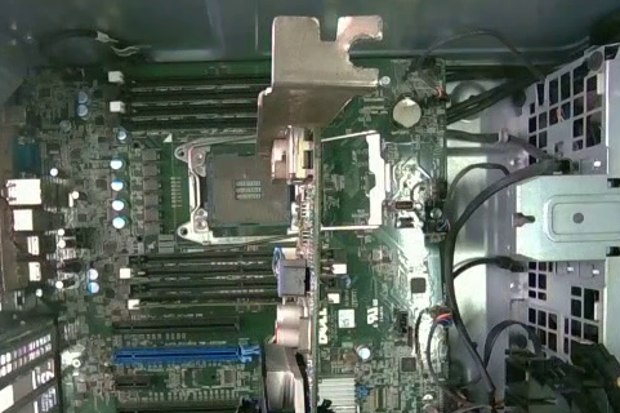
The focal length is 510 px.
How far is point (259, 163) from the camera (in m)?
0.360
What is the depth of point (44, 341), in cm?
34.6
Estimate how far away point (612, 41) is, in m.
0.302
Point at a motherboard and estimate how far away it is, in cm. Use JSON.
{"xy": [159, 232], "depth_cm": 36.2}
